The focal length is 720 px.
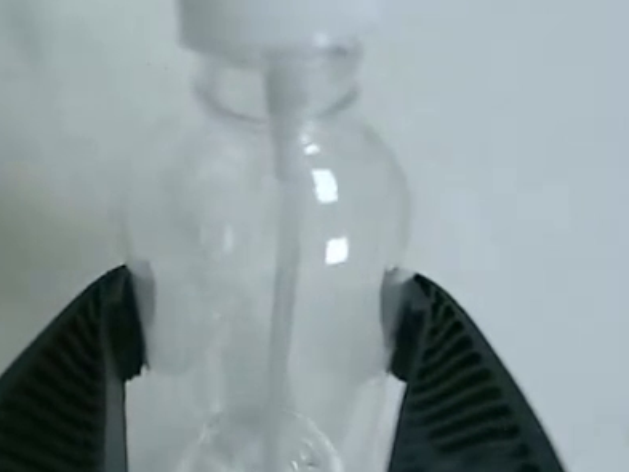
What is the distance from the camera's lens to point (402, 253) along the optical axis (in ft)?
0.49

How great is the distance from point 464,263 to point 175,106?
2.69 inches

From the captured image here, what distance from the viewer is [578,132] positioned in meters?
0.16

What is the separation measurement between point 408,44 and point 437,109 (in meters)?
0.01

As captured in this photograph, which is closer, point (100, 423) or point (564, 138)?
point (100, 423)

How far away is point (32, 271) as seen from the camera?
0.13 metres

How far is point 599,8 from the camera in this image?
0.507 ft

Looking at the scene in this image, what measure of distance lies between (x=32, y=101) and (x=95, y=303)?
0.04 metres

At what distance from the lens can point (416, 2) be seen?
143 mm

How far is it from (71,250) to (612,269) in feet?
0.38

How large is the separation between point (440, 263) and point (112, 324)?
0.232ft

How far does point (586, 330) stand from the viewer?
166 millimetres

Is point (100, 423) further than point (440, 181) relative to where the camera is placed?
No

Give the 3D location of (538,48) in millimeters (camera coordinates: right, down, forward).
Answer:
(46, -39, 152)

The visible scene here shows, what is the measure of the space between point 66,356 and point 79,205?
35mm

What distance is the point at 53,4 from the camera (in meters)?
0.12

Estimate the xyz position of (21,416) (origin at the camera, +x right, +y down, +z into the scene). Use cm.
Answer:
(-3.8, 2.3, 9.2)

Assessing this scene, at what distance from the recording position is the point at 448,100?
148mm

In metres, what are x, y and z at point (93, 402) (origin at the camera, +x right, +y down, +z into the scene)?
(-0.030, 0.023, 0.098)

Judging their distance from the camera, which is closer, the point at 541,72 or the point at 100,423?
the point at 100,423

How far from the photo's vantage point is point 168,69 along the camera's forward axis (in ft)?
0.43
